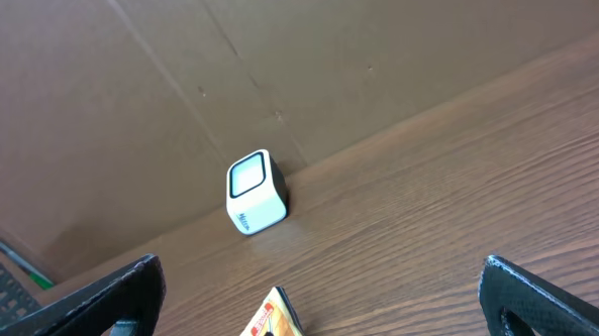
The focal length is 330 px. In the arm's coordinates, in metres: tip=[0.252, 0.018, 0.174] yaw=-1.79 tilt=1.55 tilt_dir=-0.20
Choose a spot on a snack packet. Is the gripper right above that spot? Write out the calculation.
Snack packet: at (275, 321)
Spot straight below the gripper: below the picture
Gap right in the picture ≈ -0.116 m
Gap up in the picture ≈ 0.110 m
Picture right, in the arm's axes = (cos(yaw), sin(yaw)) = (cos(-1.79), sin(-1.79)) = (-0.217, -0.976)
Picture up, in the arm's axes = (-sin(yaw), cos(yaw)) = (0.976, -0.217)
Move = gap right × picture right + gap up × picture up = -0.116 × (-0.217, -0.976) + 0.110 × (0.976, -0.217) = (0.133, 0.089) m
Target = tip + move = (0.252, 0.018) + (0.133, 0.089) = (0.385, 0.107) m
Length of the move = √(0.133² + 0.089²) = 0.160 m
Lined up (within 0.02 m)? 0.160 ≥ 0.02, so no
